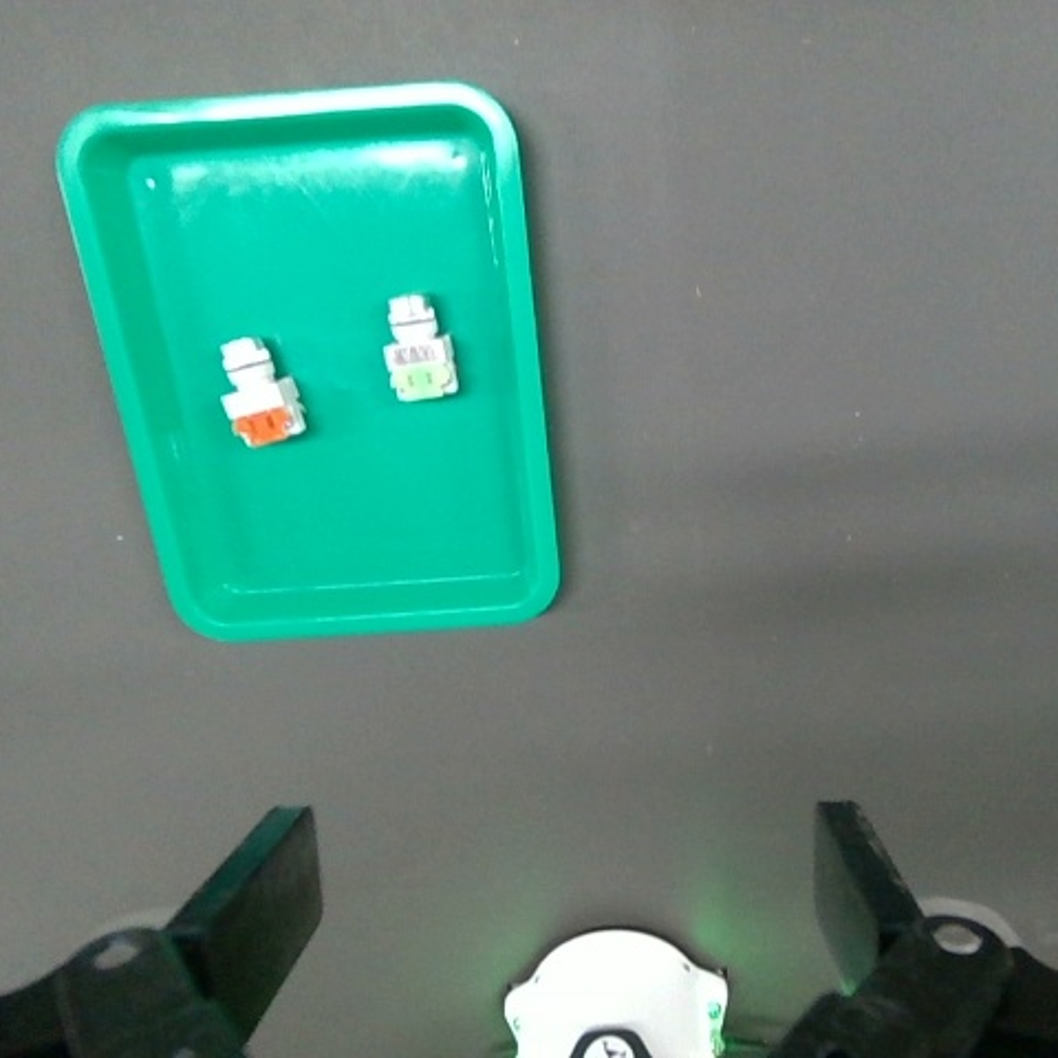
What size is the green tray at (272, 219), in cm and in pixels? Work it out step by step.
Physical size ≈ 33.1 cm
Edge pixels: (282, 95), (334, 633)
Size in the image = √((334 − 282)² + (633 − 95)²) = 541 px
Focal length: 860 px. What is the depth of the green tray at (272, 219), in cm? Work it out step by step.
Distance from the camera = focal length × physical size ÷ size in the image = 860 × 33.1 ÷ 541 = 52.6 cm
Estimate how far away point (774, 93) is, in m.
0.499
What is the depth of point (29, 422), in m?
0.558
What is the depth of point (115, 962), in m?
0.103
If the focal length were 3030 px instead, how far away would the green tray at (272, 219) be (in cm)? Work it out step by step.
Distance from the camera = focal length × physical size ÷ size in the image = 3030 × 33.1 ÷ 541 = 185.4 cm
